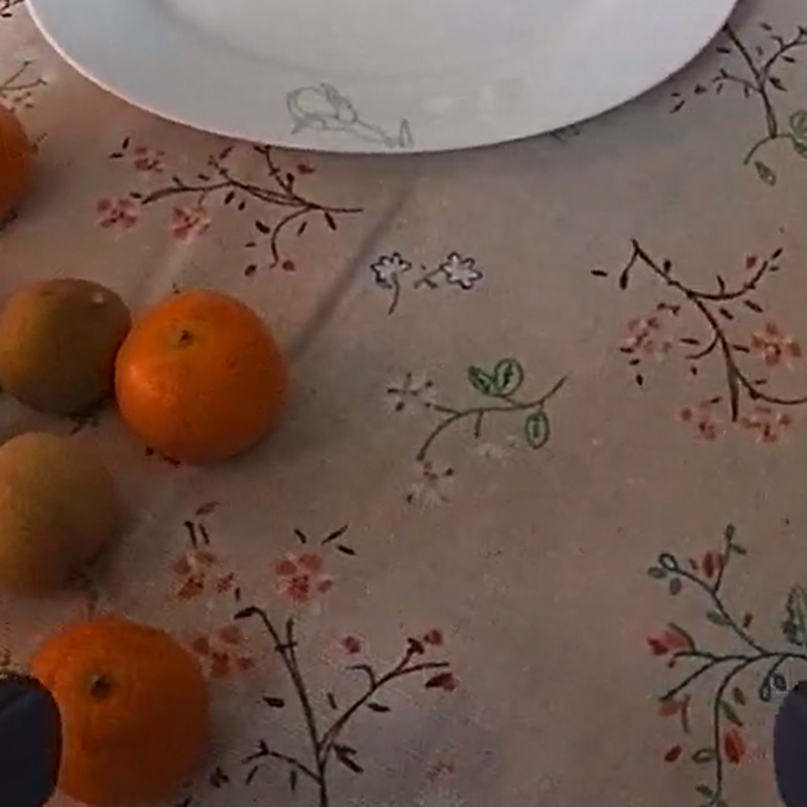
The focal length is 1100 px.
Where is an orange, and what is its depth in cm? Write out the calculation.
Position in the image: (133, 701)
Edge pixels: (105, 617), (147, 803)
Size in pixels = √((147 - 105)² + (803 - 617)²) = 191 px
Actual size ≈ 3.1 cm
Depth = focal length · actual size / size in pixels = 1100 · 3.1 / 191 = 17.9 cm
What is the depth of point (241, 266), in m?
0.24
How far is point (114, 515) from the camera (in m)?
0.19
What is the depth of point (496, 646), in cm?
19.7
